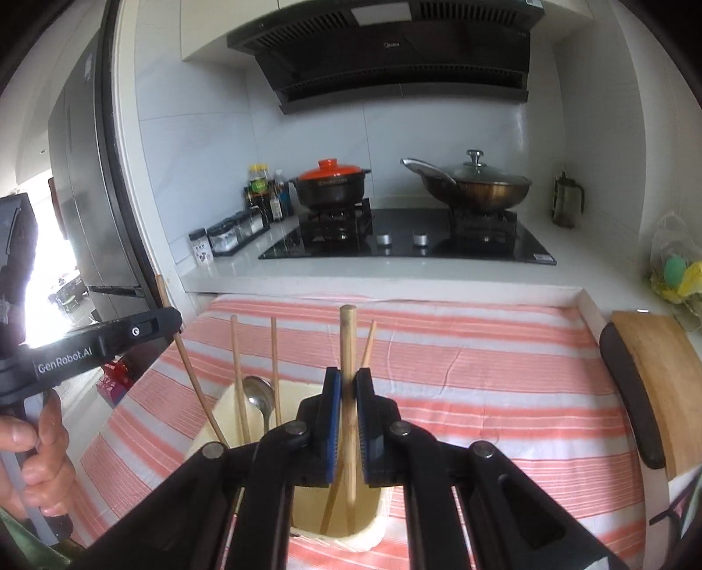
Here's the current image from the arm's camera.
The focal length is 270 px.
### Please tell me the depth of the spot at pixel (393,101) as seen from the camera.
Looks like 77.1 centimetres.

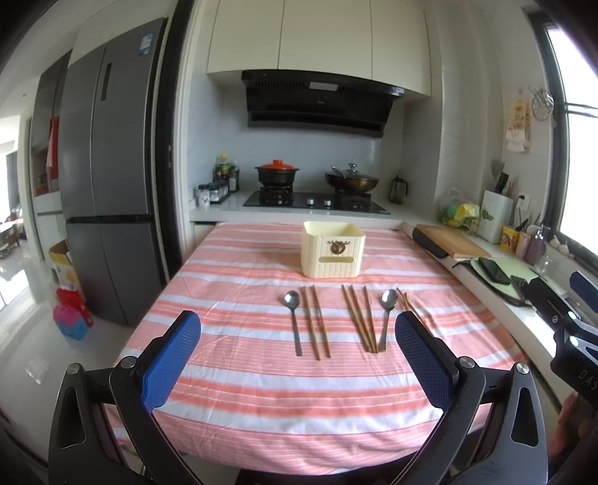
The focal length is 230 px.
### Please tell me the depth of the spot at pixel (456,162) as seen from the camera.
Looks like 101.3 centimetres.

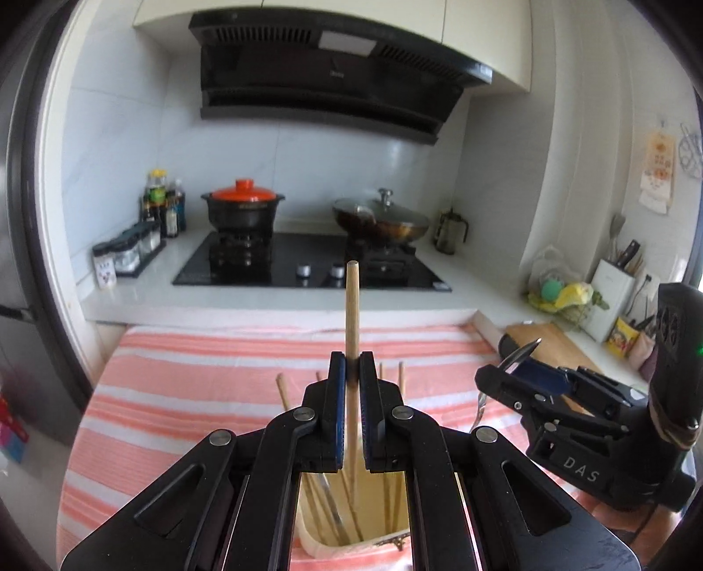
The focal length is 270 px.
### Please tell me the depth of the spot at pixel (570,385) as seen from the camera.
Looks like 13.0 centimetres.

